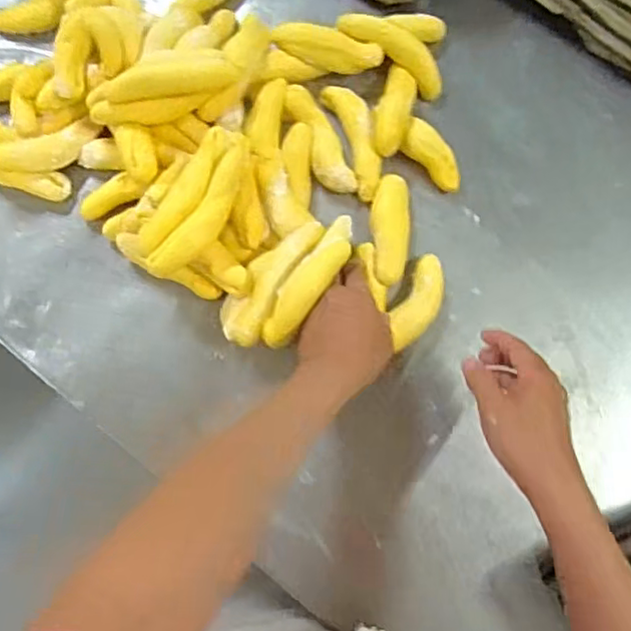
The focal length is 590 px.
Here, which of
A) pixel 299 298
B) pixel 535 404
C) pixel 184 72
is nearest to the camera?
pixel 535 404

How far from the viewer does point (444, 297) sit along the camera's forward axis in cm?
62.5

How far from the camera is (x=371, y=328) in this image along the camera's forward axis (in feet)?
1.709

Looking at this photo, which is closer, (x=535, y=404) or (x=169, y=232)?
(x=535, y=404)

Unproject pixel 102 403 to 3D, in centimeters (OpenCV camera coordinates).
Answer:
(-21.5, 8.8, 59.5)

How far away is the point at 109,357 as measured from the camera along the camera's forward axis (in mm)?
603

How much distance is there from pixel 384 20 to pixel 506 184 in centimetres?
22.6

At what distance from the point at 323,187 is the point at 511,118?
0.238 metres

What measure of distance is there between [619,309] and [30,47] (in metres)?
0.725

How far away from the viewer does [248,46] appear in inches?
24.88

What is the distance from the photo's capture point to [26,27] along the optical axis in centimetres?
67.3

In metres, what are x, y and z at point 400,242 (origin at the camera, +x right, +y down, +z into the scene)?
(0.088, -0.076, 0.616)

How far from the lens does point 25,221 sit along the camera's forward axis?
636 millimetres

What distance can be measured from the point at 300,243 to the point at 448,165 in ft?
0.634

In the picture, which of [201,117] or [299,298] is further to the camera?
[201,117]

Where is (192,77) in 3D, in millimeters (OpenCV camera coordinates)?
(-127, -247, 612)

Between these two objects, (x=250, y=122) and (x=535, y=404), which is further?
(x=250, y=122)

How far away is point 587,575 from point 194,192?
17.72 inches

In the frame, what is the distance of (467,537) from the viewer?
0.573 metres

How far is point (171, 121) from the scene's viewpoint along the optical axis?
0.631 metres

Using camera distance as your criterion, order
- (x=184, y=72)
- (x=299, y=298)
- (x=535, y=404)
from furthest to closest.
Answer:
1. (x=184, y=72)
2. (x=299, y=298)
3. (x=535, y=404)

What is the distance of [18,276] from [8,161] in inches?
4.66

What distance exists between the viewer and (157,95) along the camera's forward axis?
61.6 cm
